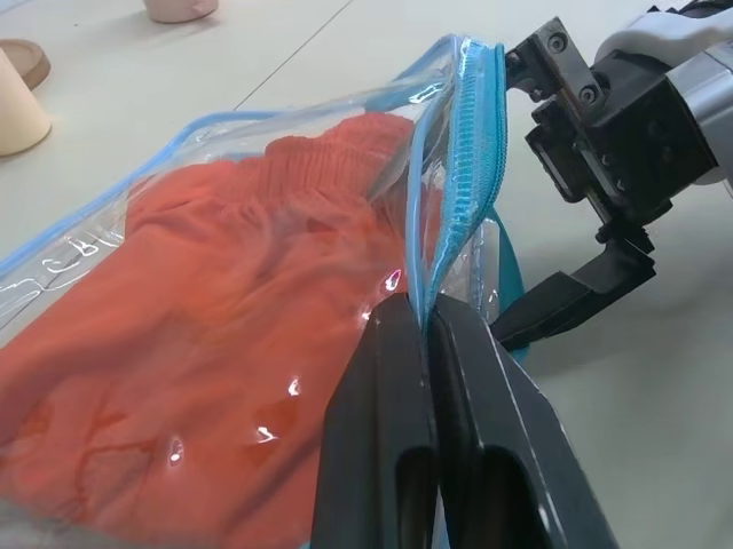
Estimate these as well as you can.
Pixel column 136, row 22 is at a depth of 53.0 cm.
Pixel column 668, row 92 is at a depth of 14.4 cm.
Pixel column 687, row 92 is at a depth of 14.0 cm.
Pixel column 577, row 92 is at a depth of 15.7 cm.
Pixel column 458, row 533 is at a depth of 6.3 cm.
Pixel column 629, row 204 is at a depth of 16.5 cm.
